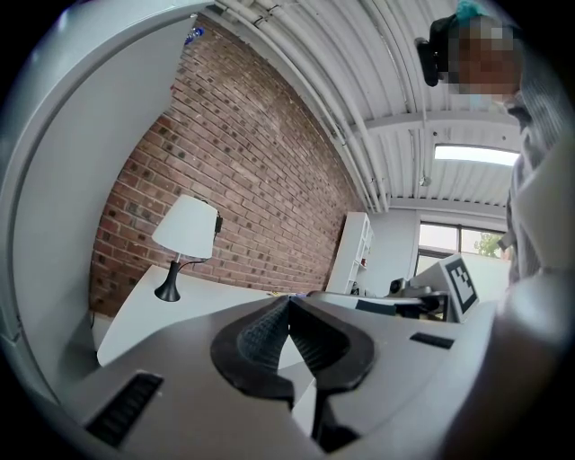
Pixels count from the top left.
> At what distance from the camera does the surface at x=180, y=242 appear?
0.34 meters
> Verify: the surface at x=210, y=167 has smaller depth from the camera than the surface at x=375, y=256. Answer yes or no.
yes
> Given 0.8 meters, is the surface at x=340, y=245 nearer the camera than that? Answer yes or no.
no
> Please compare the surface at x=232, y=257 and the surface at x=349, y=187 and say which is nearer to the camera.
the surface at x=232, y=257
